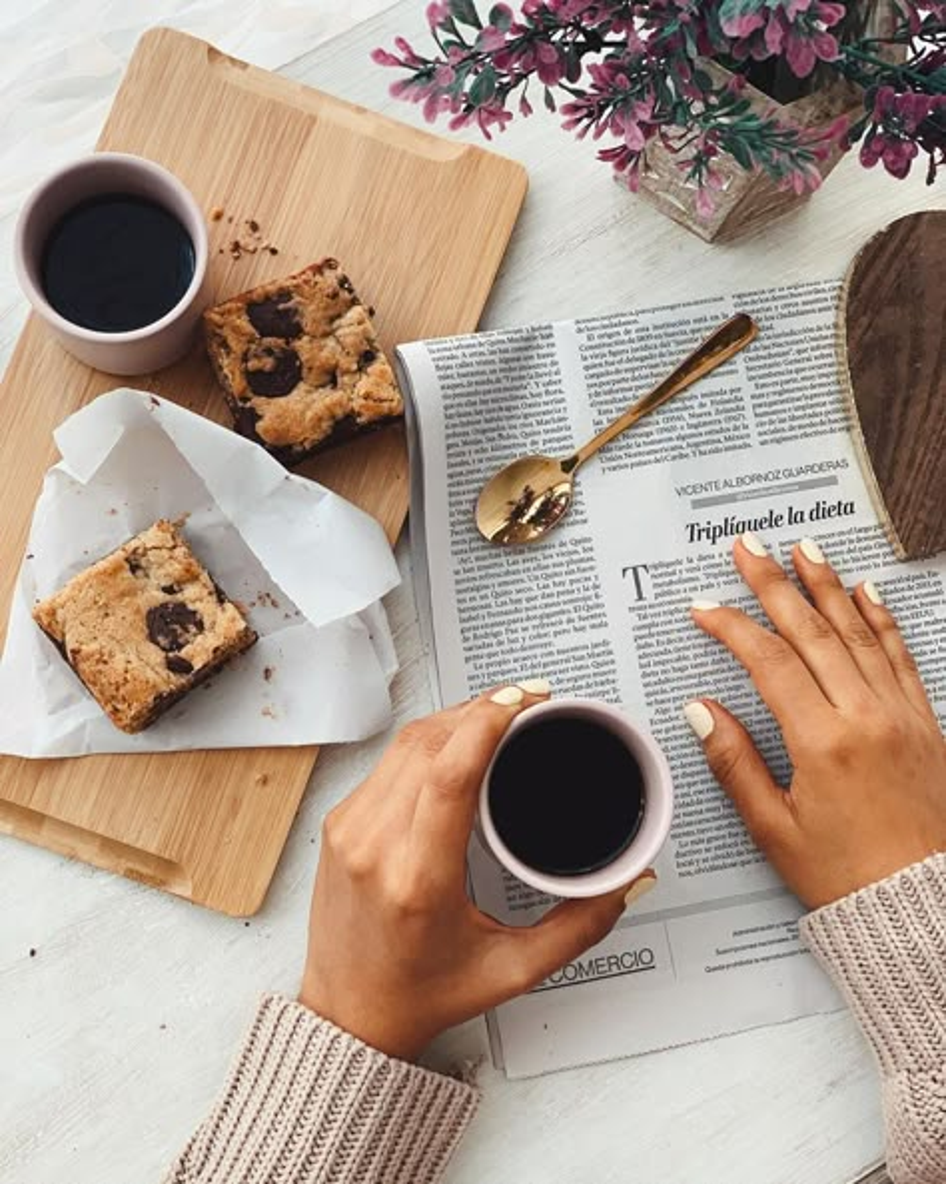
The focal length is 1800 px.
how far apart the gold spoon located at 553,478 and the brownie square located at 144,625
(in millimeters) Answer: 178
i need the depth for the pink ceramic mug located at 68,196
(in millimeters) Answer: 693
Please report the distance between the lens and the gold spoon. (in millimeters) Answer: 745
What's the depth to the brownie square located at 144,625? (in millimeters) Answer: 711
Could you work out the distance between pixel 40,809 and the pink ceramic mug located at 68,196? (in millimeters) Answer: 242
